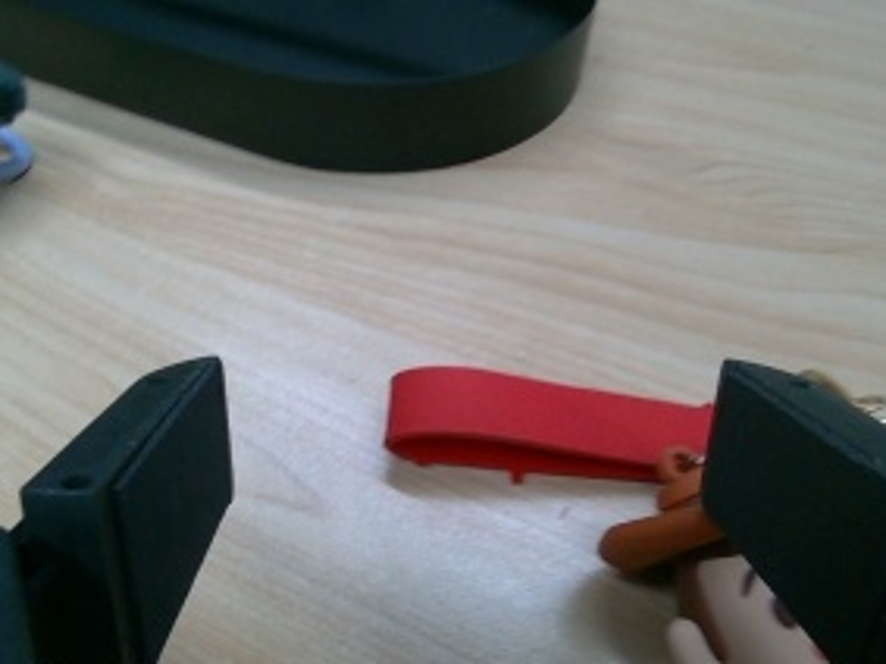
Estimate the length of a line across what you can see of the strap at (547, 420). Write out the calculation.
True span ≈ 2.0 cm
Edges: (540, 472), (554, 382)
Span in pixels = √((554 - 540)² + (472 - 382)²) = 91 px
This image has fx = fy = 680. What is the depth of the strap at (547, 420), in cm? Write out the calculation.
Distance from the camera = focal length × true span / span in pixels = 680 × 2.0 / 91 = 14.9 cm
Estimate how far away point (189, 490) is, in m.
0.083
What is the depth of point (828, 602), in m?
0.073
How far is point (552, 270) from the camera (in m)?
0.184
